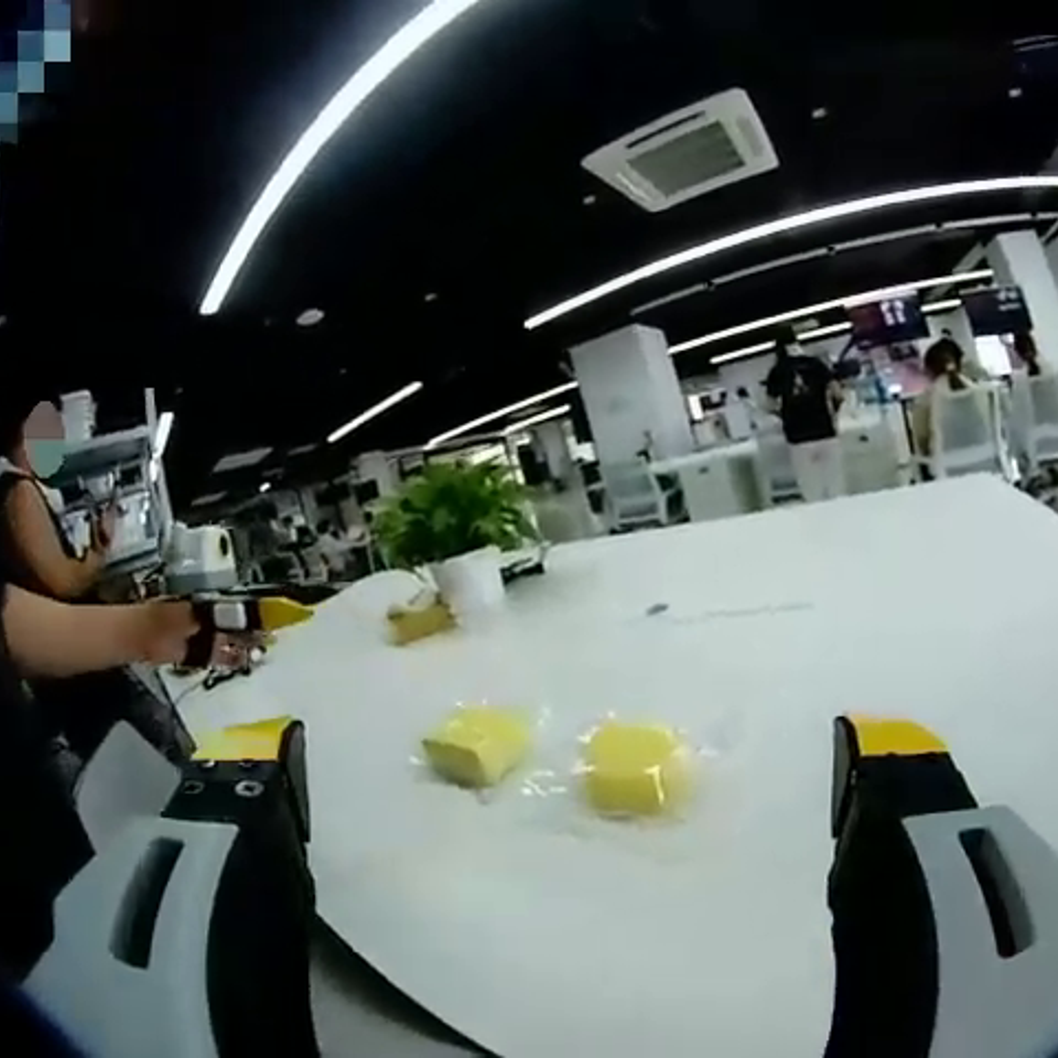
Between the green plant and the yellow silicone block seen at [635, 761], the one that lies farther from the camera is the green plant.
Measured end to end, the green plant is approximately 345 mm.
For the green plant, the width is 184 mm.
